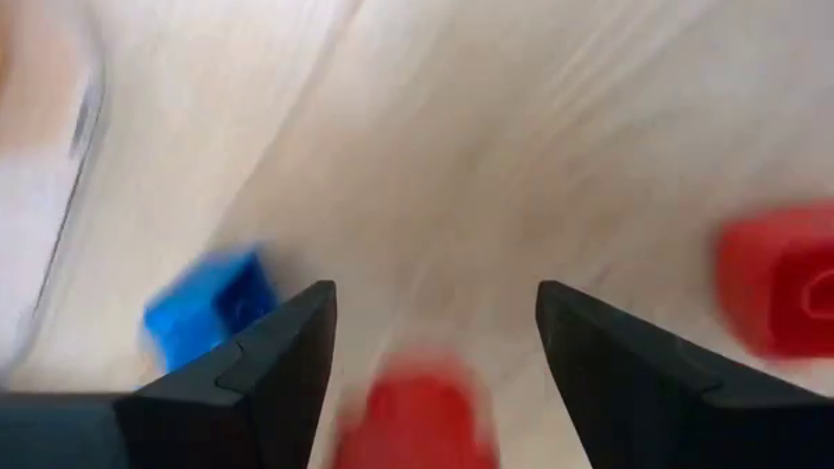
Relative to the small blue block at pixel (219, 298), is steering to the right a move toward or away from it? Away from.
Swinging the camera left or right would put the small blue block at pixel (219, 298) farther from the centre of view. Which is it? Right.
